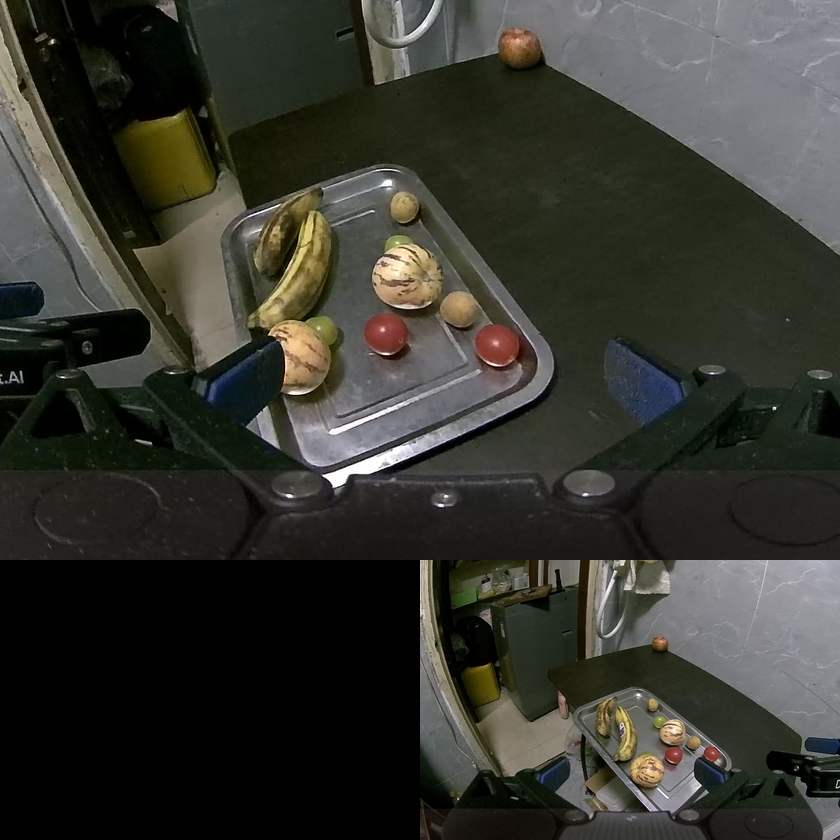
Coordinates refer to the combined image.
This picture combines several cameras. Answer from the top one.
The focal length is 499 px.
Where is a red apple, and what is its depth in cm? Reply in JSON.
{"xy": [519, 47], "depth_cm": 69.0}
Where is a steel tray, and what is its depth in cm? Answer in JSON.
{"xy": [413, 435], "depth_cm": 30.6}
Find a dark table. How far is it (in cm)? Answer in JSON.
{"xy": [638, 195], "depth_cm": 47.9}
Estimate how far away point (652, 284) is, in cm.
39.1
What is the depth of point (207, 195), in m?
1.83
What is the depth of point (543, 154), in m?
0.54
